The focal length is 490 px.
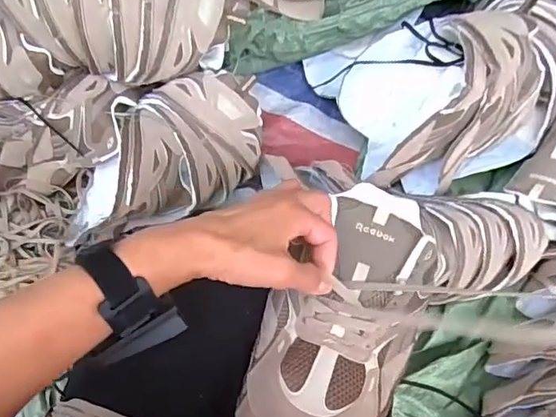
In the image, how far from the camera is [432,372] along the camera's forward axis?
0.73m

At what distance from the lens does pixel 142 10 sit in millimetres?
610

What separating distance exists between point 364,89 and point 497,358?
0.44 m

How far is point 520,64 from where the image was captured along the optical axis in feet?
2.12

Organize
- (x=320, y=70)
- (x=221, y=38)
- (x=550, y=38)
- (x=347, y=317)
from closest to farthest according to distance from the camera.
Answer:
(x=347, y=317) < (x=221, y=38) < (x=550, y=38) < (x=320, y=70)

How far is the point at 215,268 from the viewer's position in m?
0.32

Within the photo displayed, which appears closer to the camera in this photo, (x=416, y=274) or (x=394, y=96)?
(x=416, y=274)

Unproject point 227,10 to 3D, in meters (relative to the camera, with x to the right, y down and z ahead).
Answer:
(-0.068, -0.239, 0.651)

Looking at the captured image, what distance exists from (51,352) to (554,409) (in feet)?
2.28

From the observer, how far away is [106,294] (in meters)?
0.28

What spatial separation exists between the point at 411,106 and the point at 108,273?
0.58 metres

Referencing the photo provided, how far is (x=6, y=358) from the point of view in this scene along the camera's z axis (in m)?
0.24

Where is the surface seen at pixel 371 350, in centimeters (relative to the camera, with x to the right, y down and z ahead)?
(7.3, 11.6, 39.2)

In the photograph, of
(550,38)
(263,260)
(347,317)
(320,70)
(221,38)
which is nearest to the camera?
(263,260)

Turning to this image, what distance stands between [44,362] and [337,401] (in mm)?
214

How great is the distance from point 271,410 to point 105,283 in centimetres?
17.0

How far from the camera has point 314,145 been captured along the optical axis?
0.86 meters

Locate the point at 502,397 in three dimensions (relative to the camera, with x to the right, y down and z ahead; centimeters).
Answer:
(32.1, 27.9, 72.5)

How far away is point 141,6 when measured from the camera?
1.999 feet

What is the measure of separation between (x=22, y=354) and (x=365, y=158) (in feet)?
2.12

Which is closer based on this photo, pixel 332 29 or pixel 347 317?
pixel 347 317

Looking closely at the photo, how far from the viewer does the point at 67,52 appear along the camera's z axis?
0.64 meters

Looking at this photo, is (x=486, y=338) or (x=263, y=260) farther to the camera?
(x=486, y=338)
